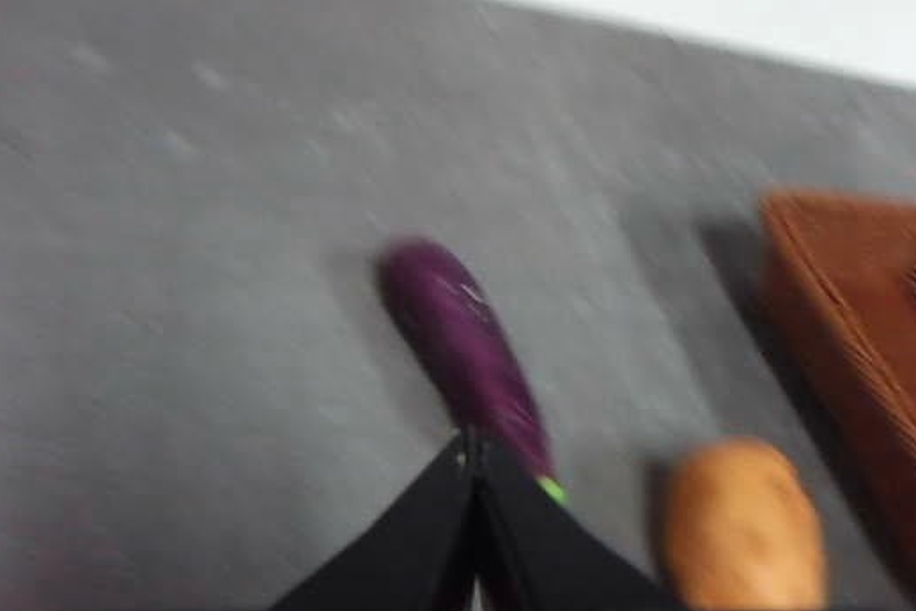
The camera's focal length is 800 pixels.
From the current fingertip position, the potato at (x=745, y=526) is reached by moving 109mm right, 128mm down and 156mm forward.
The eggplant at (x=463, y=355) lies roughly 231mm from the fingertips.
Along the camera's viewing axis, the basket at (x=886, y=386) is 413mm out.
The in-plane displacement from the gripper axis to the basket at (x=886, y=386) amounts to 211mm right and 116mm down.
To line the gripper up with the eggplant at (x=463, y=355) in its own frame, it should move 5mm left and 80mm down.
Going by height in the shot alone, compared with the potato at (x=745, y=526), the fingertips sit higher.
